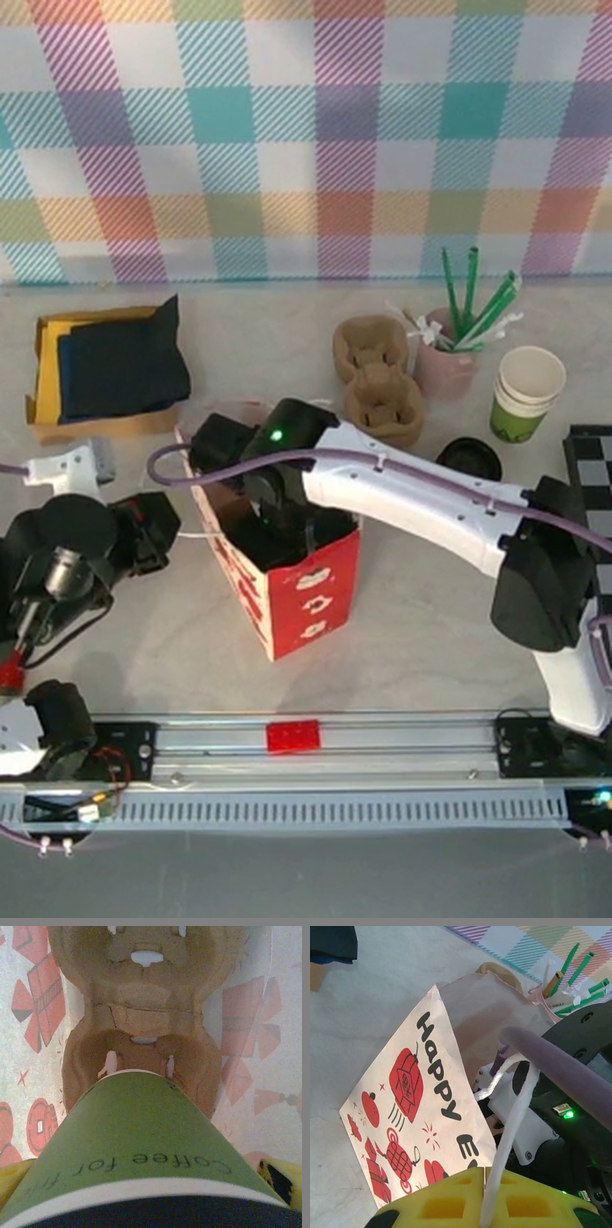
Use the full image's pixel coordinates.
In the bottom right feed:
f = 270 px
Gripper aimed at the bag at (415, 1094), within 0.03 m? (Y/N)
N
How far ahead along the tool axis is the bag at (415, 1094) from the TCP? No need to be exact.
0.10 m
